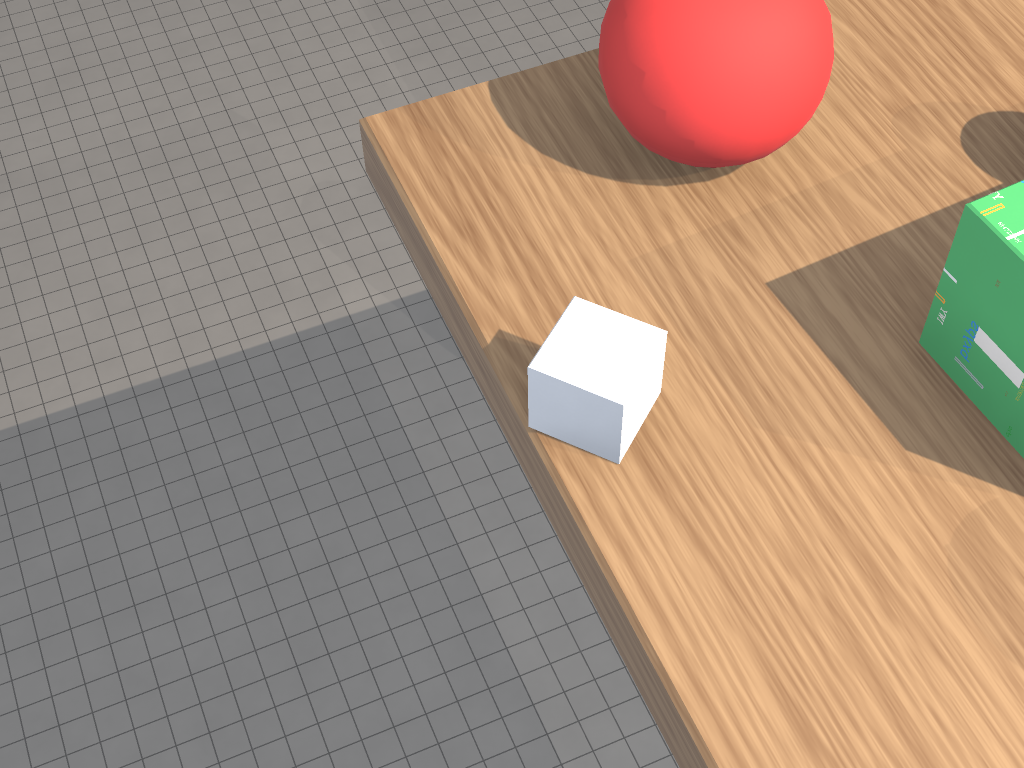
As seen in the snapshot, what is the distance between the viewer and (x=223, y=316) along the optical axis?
1637mm

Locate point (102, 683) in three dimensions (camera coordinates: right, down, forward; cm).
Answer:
(-39.9, 29.2, 135.3)

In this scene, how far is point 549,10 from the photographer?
6.477 ft

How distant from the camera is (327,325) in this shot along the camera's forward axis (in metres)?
1.625

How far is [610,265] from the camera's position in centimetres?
46.3

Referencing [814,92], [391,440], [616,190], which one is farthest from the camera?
[391,440]

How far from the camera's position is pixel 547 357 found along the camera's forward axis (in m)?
0.401

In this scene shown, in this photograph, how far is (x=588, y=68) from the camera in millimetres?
524

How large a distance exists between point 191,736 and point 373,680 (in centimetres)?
17.9

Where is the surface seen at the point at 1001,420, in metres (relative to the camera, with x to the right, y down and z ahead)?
(0.146, 0.011, 0.415)

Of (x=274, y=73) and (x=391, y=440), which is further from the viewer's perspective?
(x=274, y=73)

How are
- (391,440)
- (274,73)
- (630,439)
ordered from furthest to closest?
(274,73), (391,440), (630,439)

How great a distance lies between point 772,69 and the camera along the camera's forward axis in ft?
1.438

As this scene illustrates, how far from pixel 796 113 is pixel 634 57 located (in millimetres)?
56

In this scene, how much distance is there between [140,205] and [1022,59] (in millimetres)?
1399

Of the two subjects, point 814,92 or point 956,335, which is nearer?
point 956,335

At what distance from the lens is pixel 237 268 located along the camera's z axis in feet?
5.522

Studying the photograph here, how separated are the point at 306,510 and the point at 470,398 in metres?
0.225

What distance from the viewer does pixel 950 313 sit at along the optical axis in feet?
1.370

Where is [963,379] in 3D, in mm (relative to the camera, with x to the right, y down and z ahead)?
(138, -1, 425)

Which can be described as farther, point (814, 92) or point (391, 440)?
point (391, 440)

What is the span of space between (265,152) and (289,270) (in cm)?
21.4
